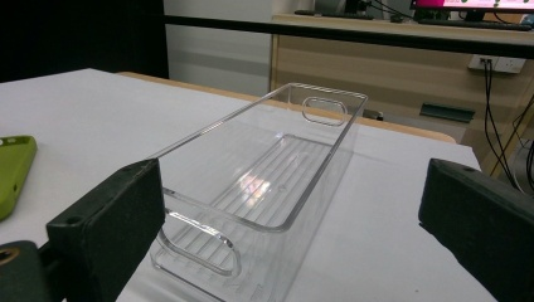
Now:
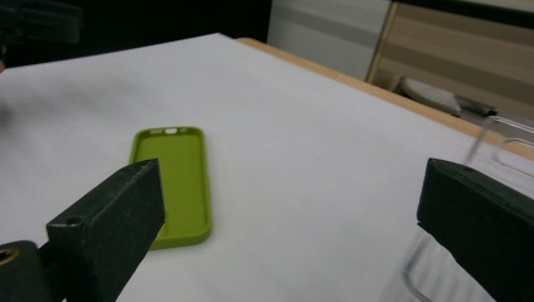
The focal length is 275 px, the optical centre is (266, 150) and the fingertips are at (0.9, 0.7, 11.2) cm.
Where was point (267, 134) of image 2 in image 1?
[112, 134]
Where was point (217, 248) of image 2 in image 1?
[16, 226]
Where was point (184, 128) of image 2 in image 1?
[12, 139]
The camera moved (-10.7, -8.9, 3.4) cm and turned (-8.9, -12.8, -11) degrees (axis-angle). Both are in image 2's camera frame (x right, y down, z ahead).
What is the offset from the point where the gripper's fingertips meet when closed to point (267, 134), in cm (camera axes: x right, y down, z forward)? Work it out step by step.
Match in image 1: (112, 134)
Lens distortion: small
With the camera's turn undone = (112, 134) rotated by (8.9, 12.8, 11) degrees = (191, 72)
Disparity in x = 191 - 267 = -76 px
Pixels from centre = 191 - 266 = -75 px
Depth = (focal length * move right - pixels from centre * move ahead) / disparity = (275 * (-10.7) - (-75) * 3.4) / (-76) = (-2942.5 - (-255)) / (-76) = -2687.5 / (-76) = 35.4 cm
Right of the camera = (x - centre x) * depth / focal length = (267 - 266) * 35.4 / 275 = 0.1 cm
Down from the camera = (y - centre y) * depth / focal length = (134 - 150) * 35.4 / 275 = -2.1 cm
From the fingertips = (right, down, depth) - fingertips = (0.1, -2.1, 35.4) - (0.9, 0.7, 11.2) = (-0.8, -2.8, 24.2) cm
Would closing now pinch that exact spot? no
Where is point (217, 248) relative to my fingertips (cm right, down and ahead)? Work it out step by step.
Match in image 1: (16, 226)
Lens distortion: small
With the camera's turn undone = (16, 226) rotated by (8.9, 12.8, 11) degrees = (109, 138)
Disparity in y = 138 - 248 = -110 px
Pixels from centre = 138 - 150 = -12 px
Depth = (focal length * move down - pixels from centre * move ahead) / disparity = (275 * (-8.9) - (-12) * 3.4) / (-110) = (-2447.5 - (-40.8)) / (-110) = -2406.7 / (-110) = 21.9 cm
Right of the camera = (x - centre x) * depth / focal length = (217 - 266) * 21.9 / 275 = -3.9 cm
Down from the camera = (y - centre y) * depth / focal length = (248 - 150) * 21.9 / 275 = 7.8 cm
From the fingertips = (right, down, depth) - fingertips = (-3.9, 7.8, 21.9) - (0.9, 0.7, 11.2) = (-4.8, 7.1, 10.7) cm
Would closing now pinch that exact spot? no
